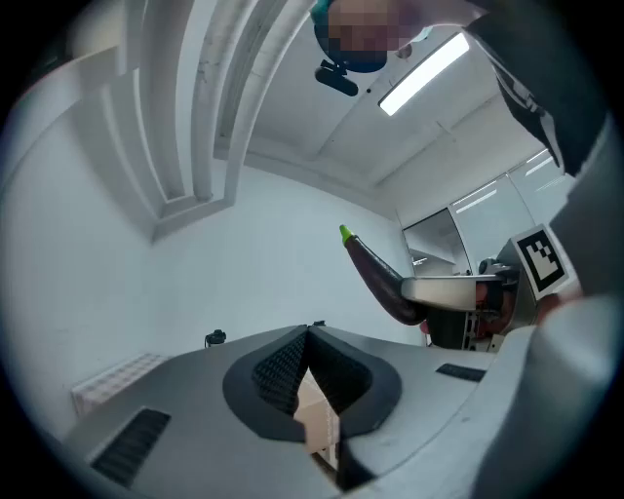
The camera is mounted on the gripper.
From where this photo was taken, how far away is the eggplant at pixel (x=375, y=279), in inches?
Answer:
7 in
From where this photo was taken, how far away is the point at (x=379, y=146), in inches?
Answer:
87 in
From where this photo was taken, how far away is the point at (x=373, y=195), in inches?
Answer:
115 in
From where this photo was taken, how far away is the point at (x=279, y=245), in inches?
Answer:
48 in
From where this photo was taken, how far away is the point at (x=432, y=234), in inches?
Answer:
93 in
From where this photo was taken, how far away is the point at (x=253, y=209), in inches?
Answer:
48 in
